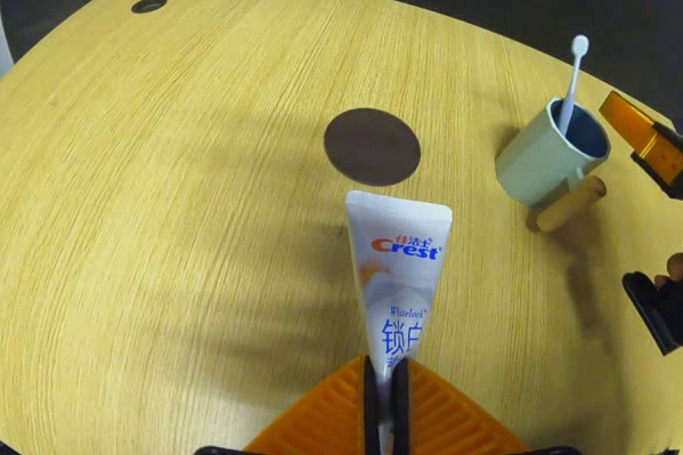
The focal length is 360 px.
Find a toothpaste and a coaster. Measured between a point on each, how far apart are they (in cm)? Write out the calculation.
Toothpaste: at (396, 278), depth ≈ 14.5 cm
Coaster: at (371, 148), depth ≈ 32.3 cm
Difference in the image plane ≈ 9.4 cm
Depth difference = 32.3 − 14.5 = 17.8 cm
Total distance = √(difference in the image plane² + depth difference²) = √(9.4² + 17.8²) = 20.1 cm
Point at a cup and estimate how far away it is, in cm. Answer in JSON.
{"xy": [551, 155], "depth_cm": 29.0}
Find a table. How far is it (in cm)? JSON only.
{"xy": [112, 246], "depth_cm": 21.0}
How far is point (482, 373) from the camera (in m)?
0.245
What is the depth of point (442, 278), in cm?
27.8
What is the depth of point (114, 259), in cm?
20.7
